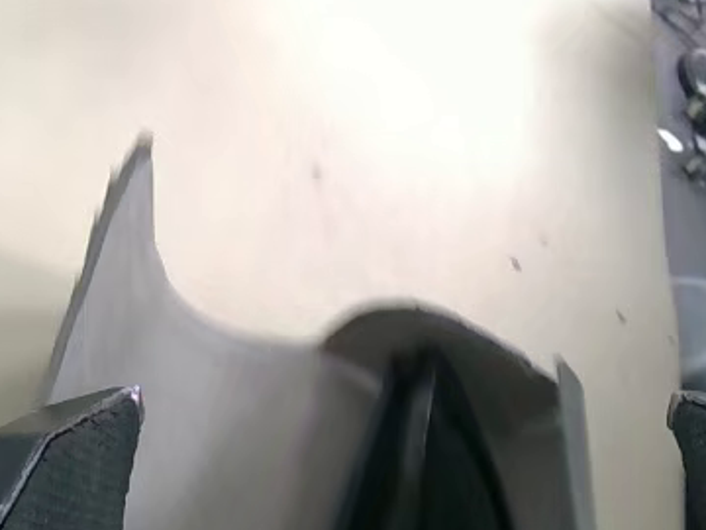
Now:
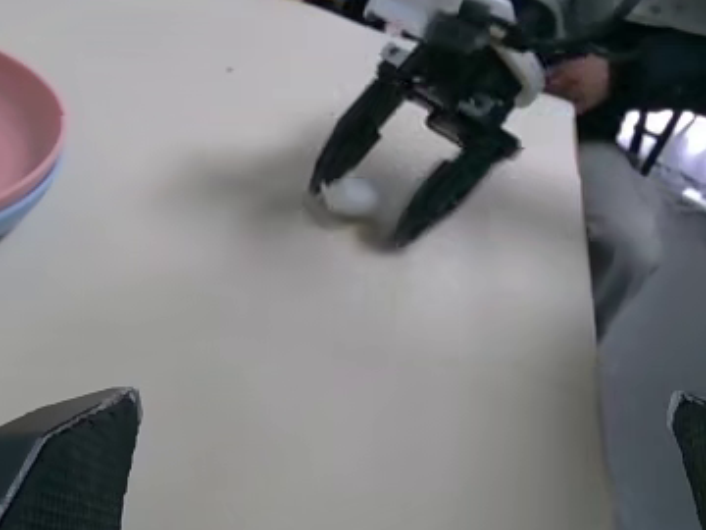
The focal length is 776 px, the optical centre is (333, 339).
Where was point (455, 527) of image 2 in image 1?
[529, 120]
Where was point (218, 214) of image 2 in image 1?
out of view
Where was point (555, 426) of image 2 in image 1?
[611, 63]
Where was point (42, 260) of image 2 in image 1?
out of view
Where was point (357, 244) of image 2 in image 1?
out of view
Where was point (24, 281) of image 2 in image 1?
out of view
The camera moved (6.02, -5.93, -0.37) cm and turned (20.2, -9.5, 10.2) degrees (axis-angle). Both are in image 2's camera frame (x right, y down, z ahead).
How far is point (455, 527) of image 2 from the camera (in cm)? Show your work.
In image 1: (529, 120)
Lens distortion: small
Corrected for the turn = (529, 120) rotated by (-20.2, 9.5, -10.2) degrees = (643, 351)
Disparity in x = 643 - 455 = 188 px
Pixels from centre = 643 - 333 = 310 px
Depth = (focal length × move right - pixels from centre × move ahead) / disparity = (776 × 6.02 - 310 × (-0.37)) / 188 = (4671.52 - (-114.7)) / 188 = 4786.22 / 188 = 25.5 cm
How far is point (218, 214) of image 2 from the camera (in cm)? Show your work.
In image 1: out of view, so can't triangulate
Depth by eye ≈ 37.1 cm
